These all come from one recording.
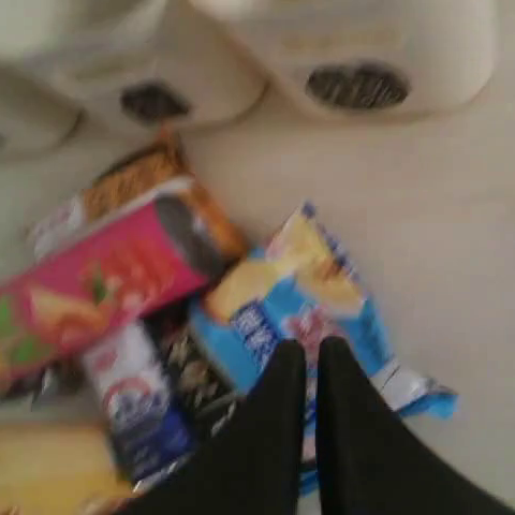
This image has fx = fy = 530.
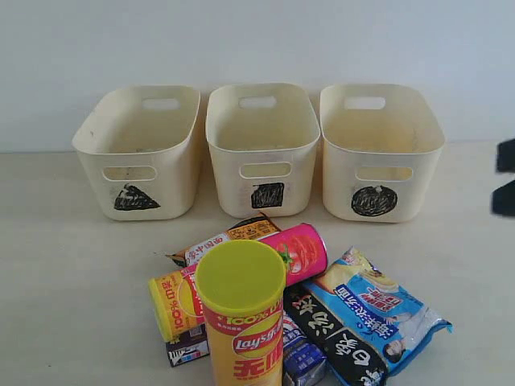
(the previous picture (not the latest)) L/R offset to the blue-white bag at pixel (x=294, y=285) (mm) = left 11
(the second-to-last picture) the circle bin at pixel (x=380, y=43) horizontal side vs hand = right
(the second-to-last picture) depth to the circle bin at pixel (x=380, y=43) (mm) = 302
